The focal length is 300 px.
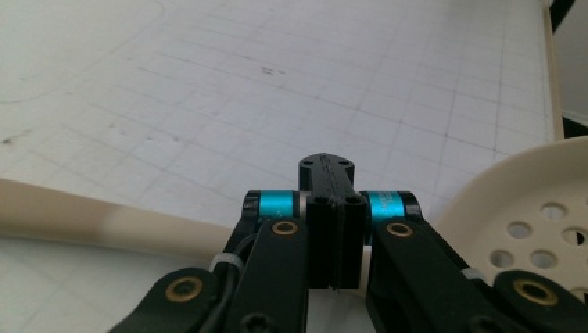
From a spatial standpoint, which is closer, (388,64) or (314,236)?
(314,236)

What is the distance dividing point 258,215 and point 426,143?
11.1cm

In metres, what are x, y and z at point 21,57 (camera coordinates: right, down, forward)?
(-0.187, -0.075, 0.205)

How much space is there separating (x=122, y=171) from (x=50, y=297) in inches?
2.28

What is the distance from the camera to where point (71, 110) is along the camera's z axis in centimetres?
17.2

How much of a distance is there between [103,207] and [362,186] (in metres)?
0.10

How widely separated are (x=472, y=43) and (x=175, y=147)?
0.684ft

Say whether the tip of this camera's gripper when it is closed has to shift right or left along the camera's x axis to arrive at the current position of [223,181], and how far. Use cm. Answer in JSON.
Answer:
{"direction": "left", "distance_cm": 4.2}

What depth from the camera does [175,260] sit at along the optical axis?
104mm

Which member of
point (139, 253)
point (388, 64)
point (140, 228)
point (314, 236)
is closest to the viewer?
point (314, 236)

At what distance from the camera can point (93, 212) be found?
9.7cm

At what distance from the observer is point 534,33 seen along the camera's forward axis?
8.52 inches

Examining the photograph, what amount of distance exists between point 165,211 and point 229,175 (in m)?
0.03

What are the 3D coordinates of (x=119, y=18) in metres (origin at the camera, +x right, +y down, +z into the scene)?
(-0.139, -0.118, 0.238)

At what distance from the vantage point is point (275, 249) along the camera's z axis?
61 millimetres

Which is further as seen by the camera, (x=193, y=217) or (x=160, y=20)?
(x=160, y=20)

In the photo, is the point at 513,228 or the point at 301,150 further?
the point at 301,150

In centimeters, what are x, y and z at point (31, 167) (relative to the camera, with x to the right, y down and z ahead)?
(-12.9, 0.0, 14.7)

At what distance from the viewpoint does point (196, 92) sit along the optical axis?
0.590ft

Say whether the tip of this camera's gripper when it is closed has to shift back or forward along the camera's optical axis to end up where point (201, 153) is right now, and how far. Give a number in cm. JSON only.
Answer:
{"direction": "forward", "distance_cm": 3.7}

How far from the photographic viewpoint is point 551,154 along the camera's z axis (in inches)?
4.18

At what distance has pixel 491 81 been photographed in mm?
184

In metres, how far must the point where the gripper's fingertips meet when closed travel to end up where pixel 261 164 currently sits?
0.04

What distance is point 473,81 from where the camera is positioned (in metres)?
0.18

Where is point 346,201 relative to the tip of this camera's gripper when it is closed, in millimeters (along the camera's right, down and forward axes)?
(3, 1, -41)

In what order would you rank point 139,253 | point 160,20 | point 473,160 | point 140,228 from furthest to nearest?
point 160,20 → point 473,160 → point 139,253 → point 140,228

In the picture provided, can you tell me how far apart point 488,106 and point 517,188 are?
0.08m
